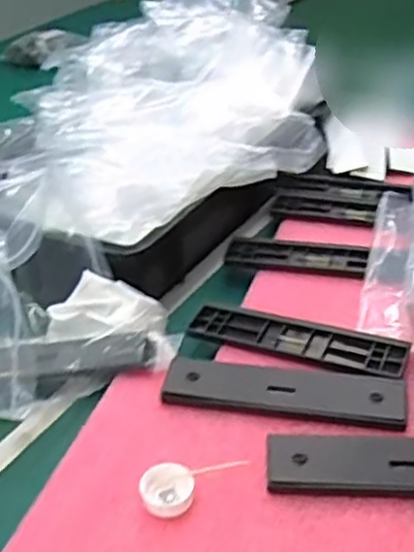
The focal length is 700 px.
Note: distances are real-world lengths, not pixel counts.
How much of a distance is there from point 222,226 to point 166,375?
28.5 cm

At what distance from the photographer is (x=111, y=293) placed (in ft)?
1.777

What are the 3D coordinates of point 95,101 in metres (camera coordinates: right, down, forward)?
(-0.118, -0.183, 0.742)

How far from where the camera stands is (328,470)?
0.405 meters

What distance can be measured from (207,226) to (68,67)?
0.267m

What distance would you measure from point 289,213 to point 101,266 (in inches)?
8.37

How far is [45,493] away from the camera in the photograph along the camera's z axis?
421 mm

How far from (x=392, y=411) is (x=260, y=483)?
99 millimetres

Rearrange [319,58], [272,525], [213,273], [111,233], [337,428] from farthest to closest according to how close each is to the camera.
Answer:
[319,58] → [213,273] → [111,233] → [337,428] → [272,525]

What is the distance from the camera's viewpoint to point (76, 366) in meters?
0.510

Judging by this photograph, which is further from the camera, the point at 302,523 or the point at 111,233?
the point at 111,233

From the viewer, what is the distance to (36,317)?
591mm

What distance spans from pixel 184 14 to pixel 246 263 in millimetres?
374

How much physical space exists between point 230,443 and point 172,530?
76 millimetres

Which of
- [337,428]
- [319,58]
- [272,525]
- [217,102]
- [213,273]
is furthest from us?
[319,58]

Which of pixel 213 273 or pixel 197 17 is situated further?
pixel 197 17

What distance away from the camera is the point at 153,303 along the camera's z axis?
547mm

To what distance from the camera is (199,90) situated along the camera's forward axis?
0.749m

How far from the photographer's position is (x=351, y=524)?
0.384 m

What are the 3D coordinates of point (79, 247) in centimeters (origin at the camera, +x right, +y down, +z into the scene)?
(-10.6, -2.3, 57.6)

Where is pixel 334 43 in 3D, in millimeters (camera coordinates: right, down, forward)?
(288, -525, 1632)

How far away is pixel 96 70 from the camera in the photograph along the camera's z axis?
0.796 meters
